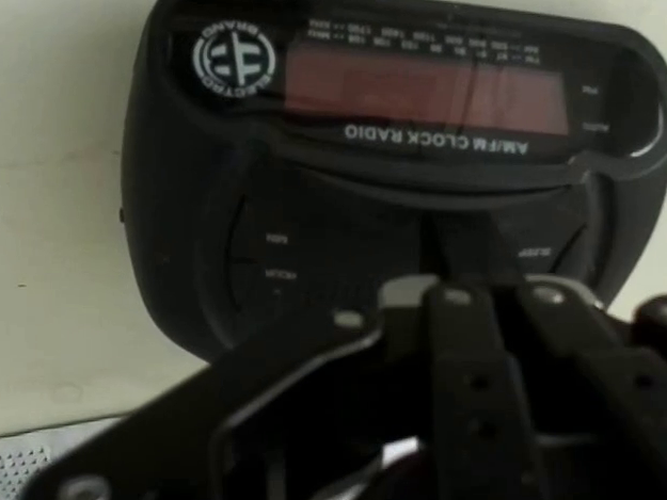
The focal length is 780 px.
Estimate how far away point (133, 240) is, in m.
0.192
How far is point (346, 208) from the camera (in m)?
0.174
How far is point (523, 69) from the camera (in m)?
0.187
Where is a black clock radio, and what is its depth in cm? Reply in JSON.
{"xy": [381, 136], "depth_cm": 17.5}
